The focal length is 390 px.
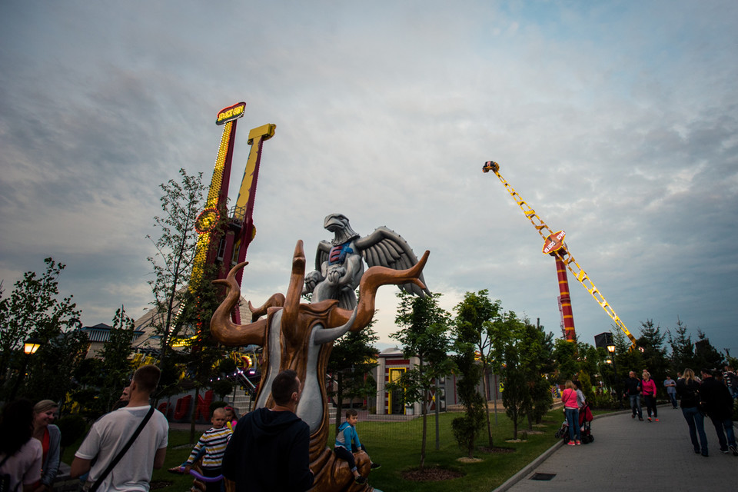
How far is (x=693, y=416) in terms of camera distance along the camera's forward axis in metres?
7.79

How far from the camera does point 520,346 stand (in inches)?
500

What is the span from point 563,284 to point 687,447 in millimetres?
46984

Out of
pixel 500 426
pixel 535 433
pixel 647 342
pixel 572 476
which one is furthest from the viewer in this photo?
pixel 647 342

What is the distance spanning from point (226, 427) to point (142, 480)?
2.13m

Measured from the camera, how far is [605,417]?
16.0 m

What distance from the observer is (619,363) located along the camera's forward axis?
74.6 feet

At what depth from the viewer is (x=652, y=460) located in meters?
7.78

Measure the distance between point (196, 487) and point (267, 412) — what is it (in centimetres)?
320

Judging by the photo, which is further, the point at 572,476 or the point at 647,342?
the point at 647,342

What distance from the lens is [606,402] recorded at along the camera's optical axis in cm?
1998

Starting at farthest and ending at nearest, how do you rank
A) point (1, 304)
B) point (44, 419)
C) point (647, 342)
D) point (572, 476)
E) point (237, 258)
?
point (647, 342)
point (237, 258)
point (1, 304)
point (572, 476)
point (44, 419)

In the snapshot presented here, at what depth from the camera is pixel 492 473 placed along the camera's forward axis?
773 centimetres

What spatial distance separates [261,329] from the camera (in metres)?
6.02

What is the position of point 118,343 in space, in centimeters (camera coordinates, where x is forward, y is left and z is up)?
(834, 529, -206)

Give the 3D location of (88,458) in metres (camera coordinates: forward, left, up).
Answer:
(2.45, 1.74, -1.32)

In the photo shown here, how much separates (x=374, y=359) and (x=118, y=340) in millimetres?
9393

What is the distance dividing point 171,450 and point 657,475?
12.7 meters

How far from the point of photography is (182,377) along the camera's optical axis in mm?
12992

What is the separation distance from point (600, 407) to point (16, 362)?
77.1 feet

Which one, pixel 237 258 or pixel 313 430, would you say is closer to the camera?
pixel 313 430

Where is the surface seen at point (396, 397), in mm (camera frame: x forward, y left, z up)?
(23750, -1643, -9142)

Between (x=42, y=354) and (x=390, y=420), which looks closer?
(x=42, y=354)
